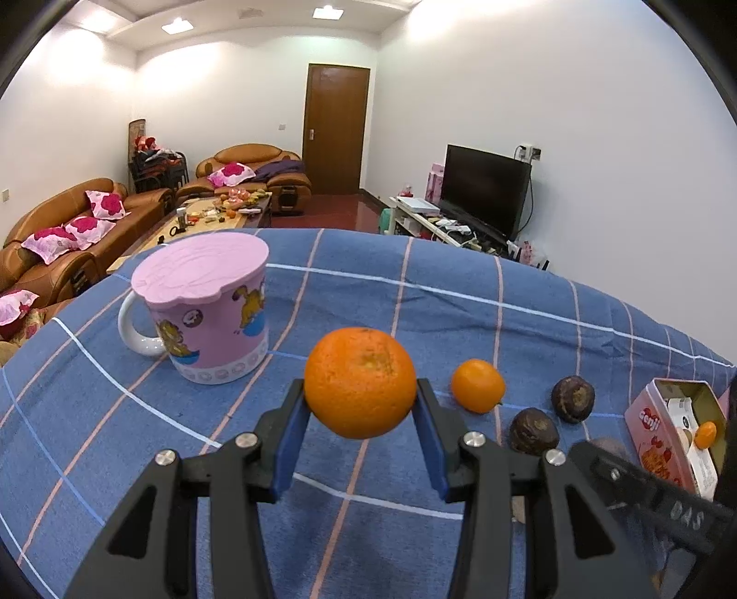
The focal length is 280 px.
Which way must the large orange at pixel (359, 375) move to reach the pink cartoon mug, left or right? left
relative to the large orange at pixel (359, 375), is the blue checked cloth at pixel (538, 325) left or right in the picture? right
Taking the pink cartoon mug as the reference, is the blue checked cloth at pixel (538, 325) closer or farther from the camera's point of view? farther
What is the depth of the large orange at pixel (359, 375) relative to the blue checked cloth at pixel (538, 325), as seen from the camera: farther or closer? closer
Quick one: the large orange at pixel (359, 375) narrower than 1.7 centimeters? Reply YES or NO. NO
